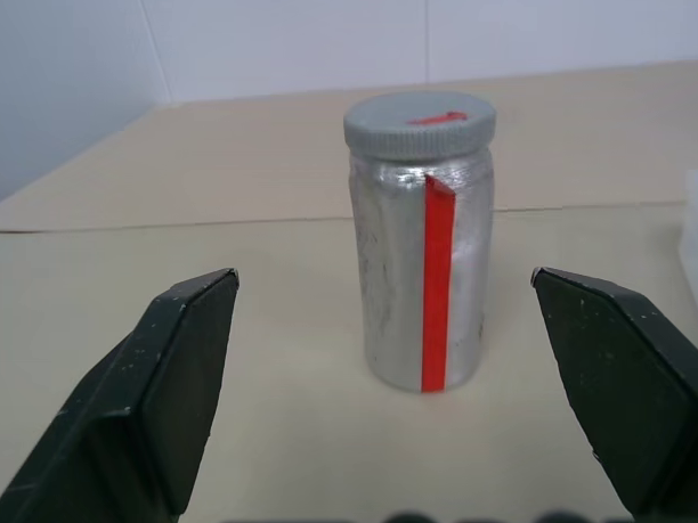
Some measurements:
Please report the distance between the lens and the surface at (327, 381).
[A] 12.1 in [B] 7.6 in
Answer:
[B]
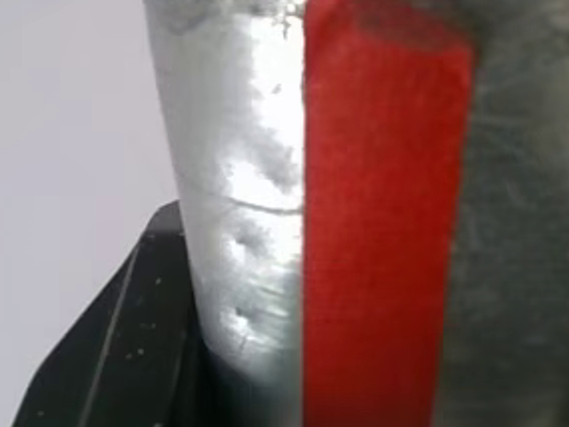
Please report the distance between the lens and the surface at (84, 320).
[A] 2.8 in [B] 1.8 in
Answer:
[A]
